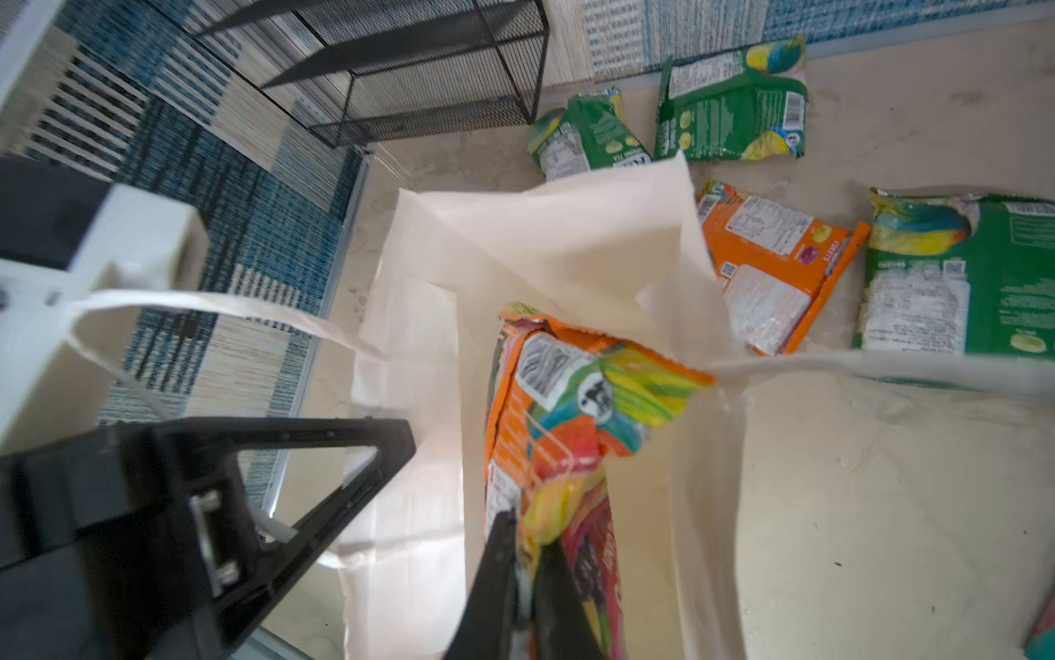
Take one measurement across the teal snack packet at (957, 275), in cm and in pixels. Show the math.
Real size ~ 12.6 cm
Edge pixels: (954, 353), (962, 195)
Size in pixels = sqrt((962 - 954)**2 + (353 - 195)**2) = 158 px
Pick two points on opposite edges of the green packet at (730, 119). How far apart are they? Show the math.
Real size ~ 11.6 cm
Edge pixels: (727, 52), (732, 159)
Size in pixels = sqrt((732 - 727)**2 + (159 - 52)**2) = 107 px
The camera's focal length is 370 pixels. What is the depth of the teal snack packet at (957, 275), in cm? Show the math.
Depth = focal length * real size / size in pixels = 370 * 12.6 / 158 = 29.5 cm
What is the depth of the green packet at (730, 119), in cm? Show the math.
Depth = focal length * real size / size in pixels = 370 * 11.6 / 107 = 40.1 cm
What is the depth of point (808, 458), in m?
0.316
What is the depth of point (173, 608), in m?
0.100
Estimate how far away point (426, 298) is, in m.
0.169
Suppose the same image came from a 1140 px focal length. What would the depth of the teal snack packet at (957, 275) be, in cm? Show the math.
Depth = focal length * real size / size in pixels = 1140 * 12.6 / 158 = 90.9 cm
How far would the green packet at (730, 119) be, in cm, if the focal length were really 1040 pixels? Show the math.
Depth = focal length * real size / size in pixels = 1040 * 11.6 / 107 = 112.7 cm
